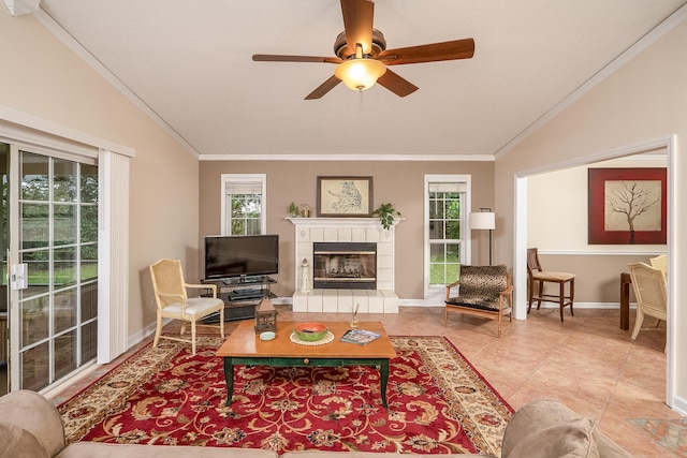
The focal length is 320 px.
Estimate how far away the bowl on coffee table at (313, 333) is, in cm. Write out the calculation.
Opposite edges: (293, 331), (328, 331)
Actual size ≈ 29.9 cm
Size in pixels = 328 - 293 = 35 px
Distance from the camera = focal length · actual size / size in pixels = 320 · 29.9 / 35 = 273.4 cm
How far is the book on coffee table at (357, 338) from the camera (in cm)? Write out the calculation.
Opposite edges: (339, 340), (380, 335)
Actual size ≈ 36.2 cm
Size in pixels = √((380 - 339)² + (340 - 335)²) = 41 px
Distance from the camera = focal length · actual size / size in pixels = 320 · 36.2 / 41 = 282.5 cm
